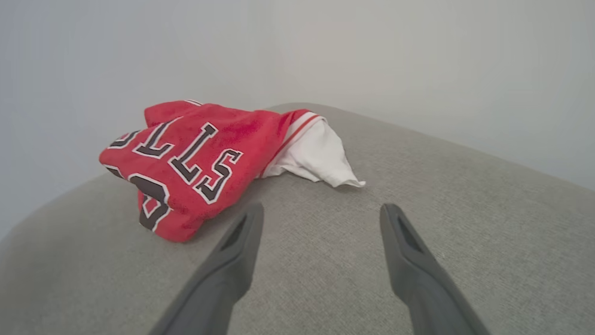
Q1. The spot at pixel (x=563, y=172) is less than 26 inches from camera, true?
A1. Yes.

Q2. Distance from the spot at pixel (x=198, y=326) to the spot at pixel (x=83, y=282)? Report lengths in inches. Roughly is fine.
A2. Close to 11 inches.

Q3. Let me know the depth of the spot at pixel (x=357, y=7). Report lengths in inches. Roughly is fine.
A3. I'd estimate 23 inches.

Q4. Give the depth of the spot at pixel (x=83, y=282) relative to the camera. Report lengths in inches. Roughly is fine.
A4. Estimated at 11 inches.

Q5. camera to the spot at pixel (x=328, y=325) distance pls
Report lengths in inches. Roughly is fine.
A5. The camera is 7 inches from the spot at pixel (x=328, y=325).

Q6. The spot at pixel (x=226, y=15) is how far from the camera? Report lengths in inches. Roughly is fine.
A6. It's about 33 inches away.

